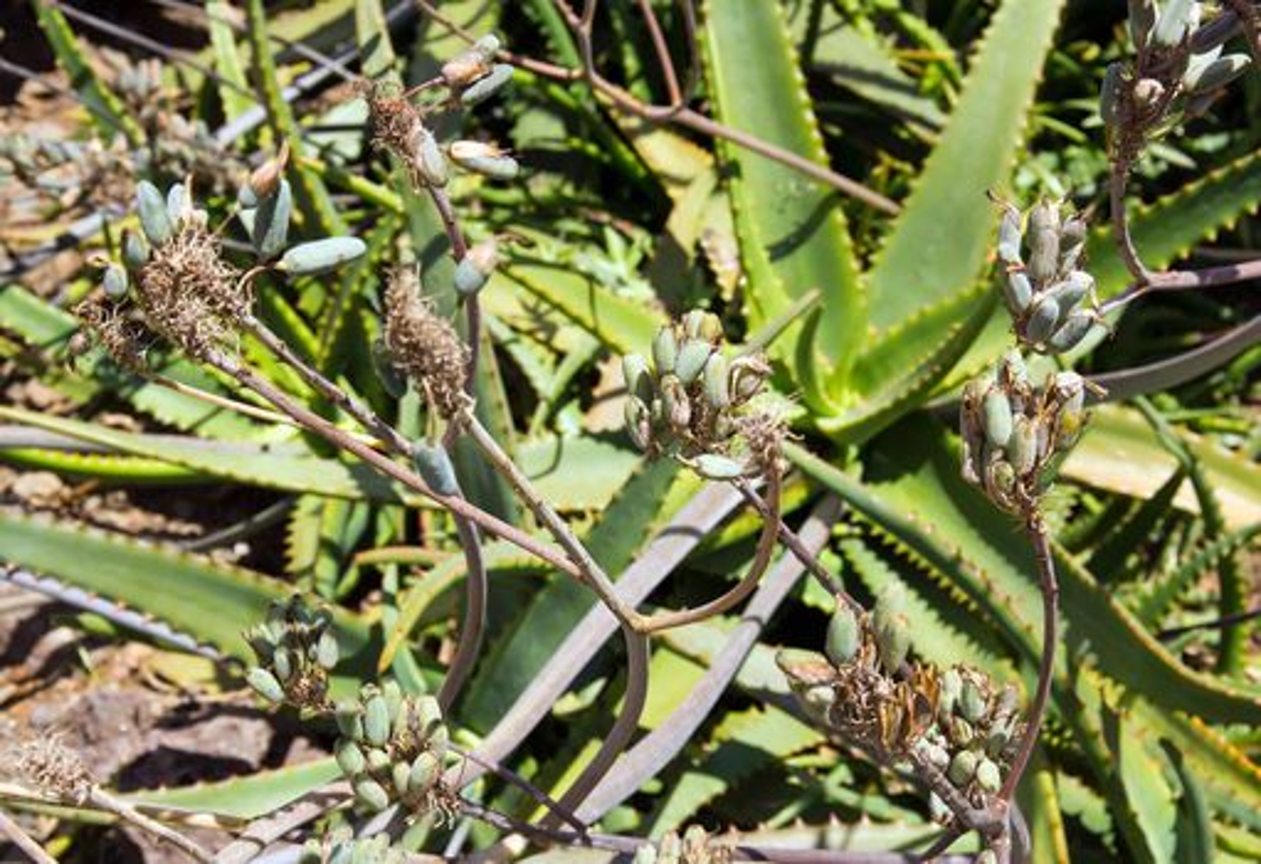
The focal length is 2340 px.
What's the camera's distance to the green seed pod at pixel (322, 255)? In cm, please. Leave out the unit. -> 65.5
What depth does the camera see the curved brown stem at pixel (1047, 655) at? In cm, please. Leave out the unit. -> 67.3
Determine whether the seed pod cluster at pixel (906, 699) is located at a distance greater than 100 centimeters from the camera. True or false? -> false
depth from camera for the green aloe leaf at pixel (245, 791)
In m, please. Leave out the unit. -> 0.901
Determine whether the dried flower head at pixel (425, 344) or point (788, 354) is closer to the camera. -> dried flower head at pixel (425, 344)
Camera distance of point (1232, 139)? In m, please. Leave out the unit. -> 1.218
